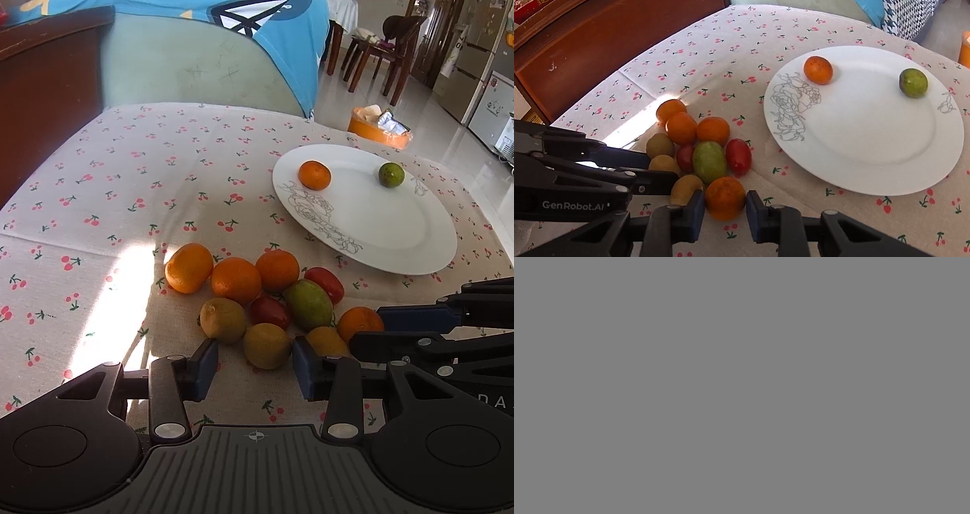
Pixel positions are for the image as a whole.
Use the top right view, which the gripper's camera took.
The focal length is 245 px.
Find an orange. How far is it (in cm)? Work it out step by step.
Location: (725, 198)
Endpoints: (722, 176), (729, 220)
Size in pixels = √((729 - 722)² + (220 - 176)²) = 45 px
True size ≈ 2.7 cm
Distance from the camera = focal length × true size / size in pixels = 245 × 2.7 / 45 = 14.7 cm
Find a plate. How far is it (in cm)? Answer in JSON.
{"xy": [891, 163], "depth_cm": 15.7}
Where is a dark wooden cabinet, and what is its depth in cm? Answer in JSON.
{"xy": [612, 16], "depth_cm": 34.8}
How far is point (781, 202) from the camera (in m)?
0.171
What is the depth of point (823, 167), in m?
0.167
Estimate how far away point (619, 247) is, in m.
0.069
